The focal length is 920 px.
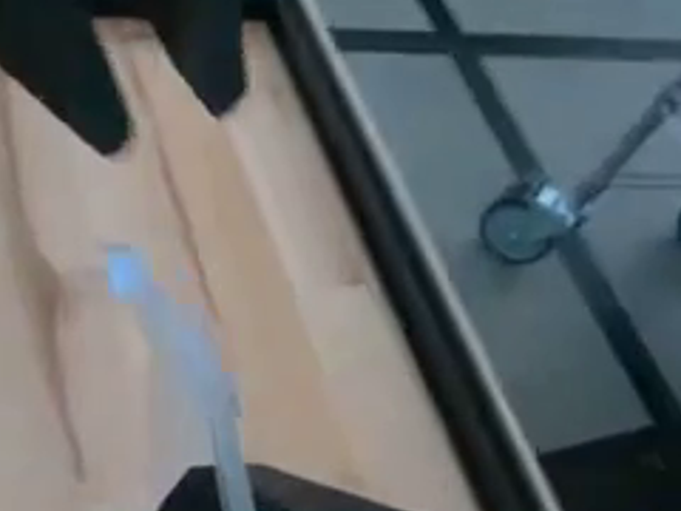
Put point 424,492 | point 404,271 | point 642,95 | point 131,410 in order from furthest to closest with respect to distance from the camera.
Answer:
1. point 642,95
2. point 404,271
3. point 424,492
4. point 131,410

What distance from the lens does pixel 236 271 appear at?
0.474 meters

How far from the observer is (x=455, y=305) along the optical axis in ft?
1.640

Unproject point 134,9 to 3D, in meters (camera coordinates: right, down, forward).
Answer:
(-0.126, -0.150, 0.563)

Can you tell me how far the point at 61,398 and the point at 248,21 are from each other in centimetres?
30.9

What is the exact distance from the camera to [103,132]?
0.157 meters

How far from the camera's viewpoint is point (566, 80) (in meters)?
2.075

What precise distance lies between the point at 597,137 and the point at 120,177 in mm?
1625

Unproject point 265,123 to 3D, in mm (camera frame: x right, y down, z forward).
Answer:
(-46, -77, 553)

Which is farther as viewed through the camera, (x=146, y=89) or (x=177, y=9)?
(x=146, y=89)

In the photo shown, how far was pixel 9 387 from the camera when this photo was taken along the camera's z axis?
0.382 m

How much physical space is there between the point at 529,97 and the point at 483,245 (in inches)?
18.50

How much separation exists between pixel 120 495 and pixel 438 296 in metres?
0.201

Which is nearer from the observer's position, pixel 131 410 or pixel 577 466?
pixel 131 410

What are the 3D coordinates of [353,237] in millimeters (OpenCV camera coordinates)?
(4, -10, 522)

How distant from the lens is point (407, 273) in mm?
496

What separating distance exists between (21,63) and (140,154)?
1.138 ft

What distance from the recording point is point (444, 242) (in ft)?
5.306

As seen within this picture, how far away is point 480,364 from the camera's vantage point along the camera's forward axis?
0.474 meters

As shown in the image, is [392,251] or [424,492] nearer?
[424,492]

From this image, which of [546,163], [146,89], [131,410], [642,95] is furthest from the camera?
[642,95]

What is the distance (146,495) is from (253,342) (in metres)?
0.102

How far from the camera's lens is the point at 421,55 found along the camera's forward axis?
195.8 centimetres
